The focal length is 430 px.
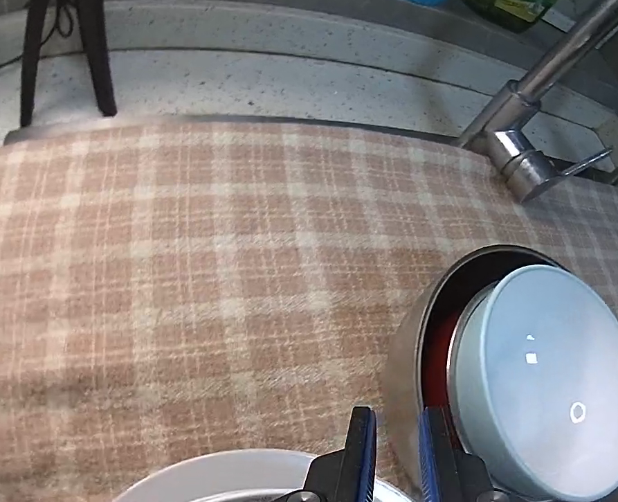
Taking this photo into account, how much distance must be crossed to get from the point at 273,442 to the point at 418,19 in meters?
0.40

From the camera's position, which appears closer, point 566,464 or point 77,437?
point 566,464

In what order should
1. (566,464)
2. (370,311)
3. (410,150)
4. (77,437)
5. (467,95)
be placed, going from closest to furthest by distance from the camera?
(566,464)
(77,437)
(370,311)
(410,150)
(467,95)

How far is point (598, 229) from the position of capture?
365mm

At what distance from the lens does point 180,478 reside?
0.15m

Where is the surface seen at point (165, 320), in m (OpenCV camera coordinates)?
(-0.074, 0.033, 0.208)

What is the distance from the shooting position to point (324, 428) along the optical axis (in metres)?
0.20

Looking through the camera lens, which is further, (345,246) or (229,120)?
(229,120)

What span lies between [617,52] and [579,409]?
64.5 centimetres

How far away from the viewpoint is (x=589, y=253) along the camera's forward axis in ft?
1.11

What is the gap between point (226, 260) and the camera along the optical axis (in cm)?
23.4

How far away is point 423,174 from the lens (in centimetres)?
31.6

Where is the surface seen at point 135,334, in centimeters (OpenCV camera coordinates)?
(-8.9, 3.8, 20.0)

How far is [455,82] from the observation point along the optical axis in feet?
1.48

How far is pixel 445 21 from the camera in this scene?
1.279 feet

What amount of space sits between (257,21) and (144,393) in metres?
0.32

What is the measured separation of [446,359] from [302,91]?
0.29 meters

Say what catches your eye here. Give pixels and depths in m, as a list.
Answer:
- checked bench (129, 280): 0.213 m
